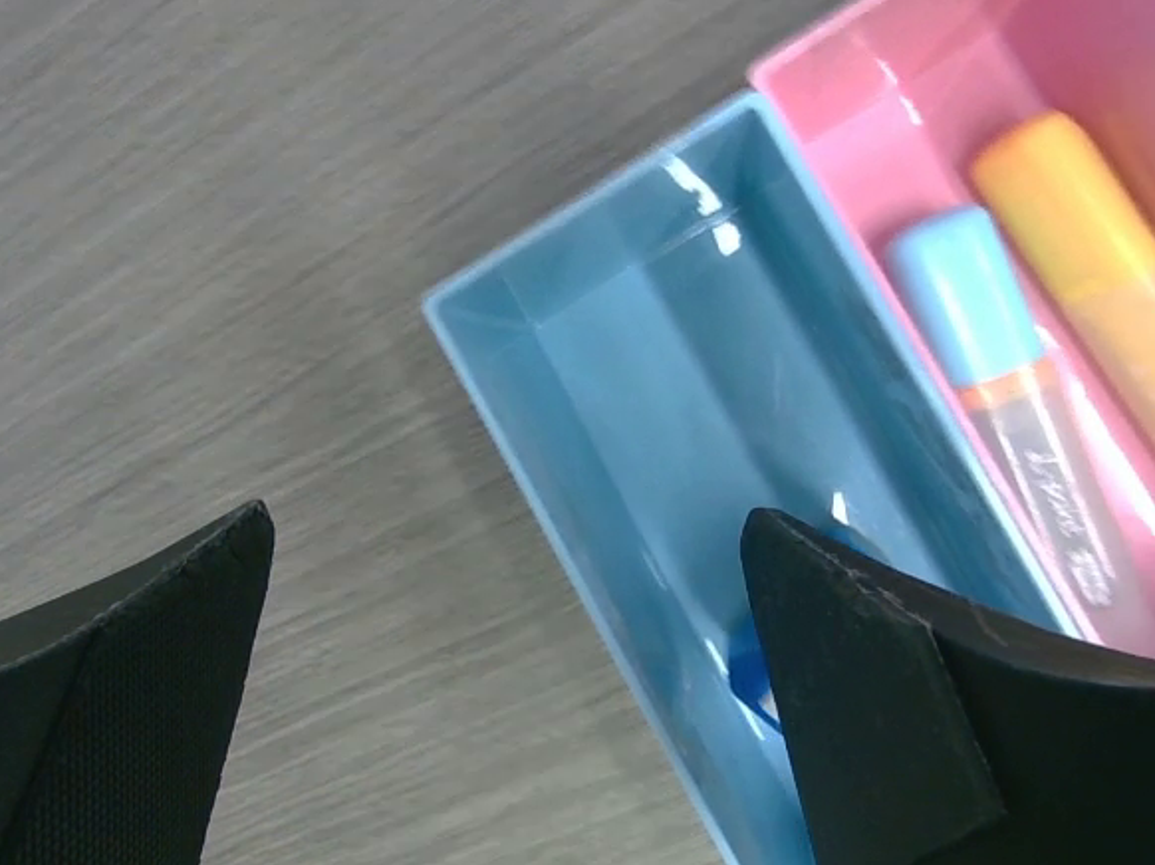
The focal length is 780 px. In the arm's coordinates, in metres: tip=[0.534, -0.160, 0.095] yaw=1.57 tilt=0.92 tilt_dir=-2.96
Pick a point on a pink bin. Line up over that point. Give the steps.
Pink bin: at (979, 38)
Spot straight below the gripper: (516, 524)
Error right in the picture ≈ 0.102 m
Error up in the picture ≈ 0.115 m
Picture right, in the arm's axes = (cos(yaw), sin(yaw)) = (cos(1.57), sin(1.57)) = (0.001, 1.000)
Picture up, in the arm's axes = (-sin(yaw), cos(yaw)) = (-1.000, 0.001)
Move = error right × picture right + error up × picture up = 0.102 × (0.001, 1.000) + 0.115 × (-1.000, 0.001) = (-0.115, 0.102) m
Target = tip + move = (0.534, -0.160) + (-0.115, 0.102) = (0.419, -0.058) m
Length of the move = √((-0.115)² + 0.102²) = 0.154 m
Lined up before the move (within 0.02 m)? 0.154 ≥ 0.02, so no
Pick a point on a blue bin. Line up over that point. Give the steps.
Blue bin: at (679, 360)
Spot straight below the gripper: (516, 524)
Error right in the picture ≈ 0.029 m
Error up in the picture ≈ 0.038 m
Picture right, in the arm's axes = (cos(yaw), sin(yaw)) = (cos(1.57), sin(1.57)) = (0.001, 1.000)
Picture up, in the arm's axes = (-sin(yaw), cos(yaw)) = (-1.000, 0.001)
Move = error right × picture right + error up × picture up = 0.029 × (0.001, 1.000) + 0.038 × (-1.000, 0.001) = (-0.038, 0.029) m
Target = tip + move = (0.534, -0.160) + (-0.038, 0.029) = (0.496, -0.131) m
Length of the move = √((-0.038)² + 0.029²) = 0.048 m
Lined up before the move (within 0.02 m)? 0.048 ≥ 0.02, so no
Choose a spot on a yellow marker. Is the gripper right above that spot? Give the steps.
Yellow marker: at (1054, 195)
Spot straight below the gripper: (516, 524)
Error right in the picture ≈ 0.113 m
Error up in the picture ≈ 0.072 m
Picture right, in the arm's axes = (cos(yaw), sin(yaw)) = (cos(1.57), sin(1.57)) = (0.001, 1.000)
Picture up, in the arm's axes = (-sin(yaw), cos(yaw)) = (-1.000, 0.001)
Move = error right × picture right + error up × picture up = 0.113 × (0.001, 1.000) + 0.072 × (-1.000, 0.001) = (-0.072, 0.113) m
Target = tip + move = (0.534, -0.160) + (-0.072, 0.113) = (0.462, -0.047) m
Length of the move = √((-0.072)² + 0.113²) = 0.134 m
Lined up (within 0.02 m)? 0.134 ≥ 0.02, so no
